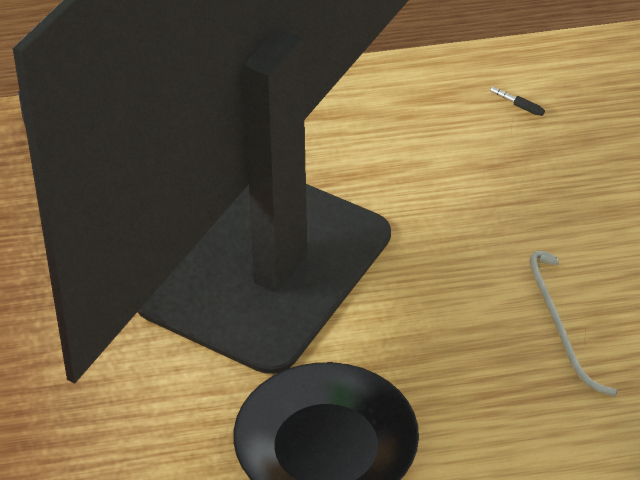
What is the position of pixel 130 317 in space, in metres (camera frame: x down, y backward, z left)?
(0.064, -1.630, 0.157)

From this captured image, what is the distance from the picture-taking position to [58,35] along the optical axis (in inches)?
53.60

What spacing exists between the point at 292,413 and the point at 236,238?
0.700ft

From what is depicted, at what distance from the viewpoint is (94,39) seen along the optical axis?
1407mm

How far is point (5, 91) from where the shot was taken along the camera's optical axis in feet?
10.484

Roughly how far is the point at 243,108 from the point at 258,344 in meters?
0.233

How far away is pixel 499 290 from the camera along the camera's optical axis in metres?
1.835

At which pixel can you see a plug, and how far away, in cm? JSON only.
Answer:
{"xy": [520, 102], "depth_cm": 199.6}

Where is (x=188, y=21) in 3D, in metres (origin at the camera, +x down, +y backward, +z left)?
(-0.169, -1.523, 0.102)

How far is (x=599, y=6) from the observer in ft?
10.910

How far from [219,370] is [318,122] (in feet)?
1.098

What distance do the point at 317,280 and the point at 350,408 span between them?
0.149 m

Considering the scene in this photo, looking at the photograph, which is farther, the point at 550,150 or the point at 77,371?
the point at 550,150

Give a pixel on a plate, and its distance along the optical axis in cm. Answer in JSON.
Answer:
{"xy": [326, 426], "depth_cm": 172.3}

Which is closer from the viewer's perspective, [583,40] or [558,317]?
[558,317]

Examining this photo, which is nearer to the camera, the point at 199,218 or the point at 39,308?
the point at 199,218

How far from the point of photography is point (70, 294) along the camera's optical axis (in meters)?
1.522

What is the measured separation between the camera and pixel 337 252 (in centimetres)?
185.6

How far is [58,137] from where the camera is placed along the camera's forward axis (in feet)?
4.640
